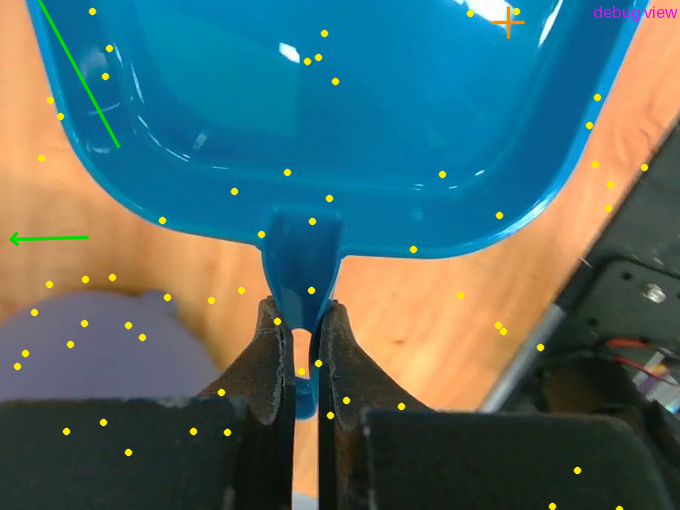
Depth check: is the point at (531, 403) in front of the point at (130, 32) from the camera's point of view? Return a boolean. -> false
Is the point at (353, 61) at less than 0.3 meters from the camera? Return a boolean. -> true
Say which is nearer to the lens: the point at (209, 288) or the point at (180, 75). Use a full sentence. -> The point at (209, 288) and the point at (180, 75) differ in depth, and the closer of them is the point at (180, 75).
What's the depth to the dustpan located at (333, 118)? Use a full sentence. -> Seen from the camera, the dustpan located at (333, 118) lies at a depth of 0.118 meters.
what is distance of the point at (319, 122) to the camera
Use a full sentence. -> The depth at the point at (319, 122) is 0.119 meters.
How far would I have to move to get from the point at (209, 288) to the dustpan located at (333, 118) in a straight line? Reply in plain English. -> Straight-line distance, the point at (209, 288) to the dustpan located at (333, 118): 0.281 meters.
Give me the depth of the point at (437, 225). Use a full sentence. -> Judging by eye, the point at (437, 225) is 0.115 meters from the camera.
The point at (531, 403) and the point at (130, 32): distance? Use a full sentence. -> A straight line from the point at (531, 403) to the point at (130, 32) would be 0.377 meters long.
